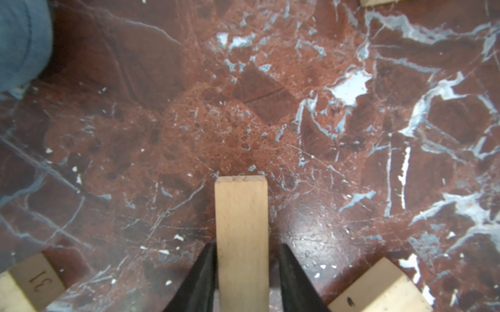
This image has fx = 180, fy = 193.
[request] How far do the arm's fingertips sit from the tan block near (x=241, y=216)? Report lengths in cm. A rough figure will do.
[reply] 3cm
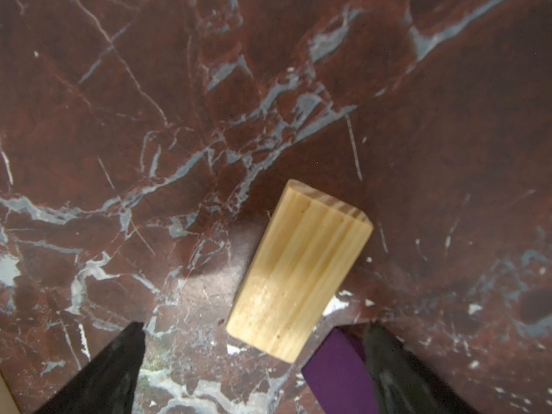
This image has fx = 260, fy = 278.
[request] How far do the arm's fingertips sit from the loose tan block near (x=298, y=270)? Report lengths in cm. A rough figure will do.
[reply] 3cm
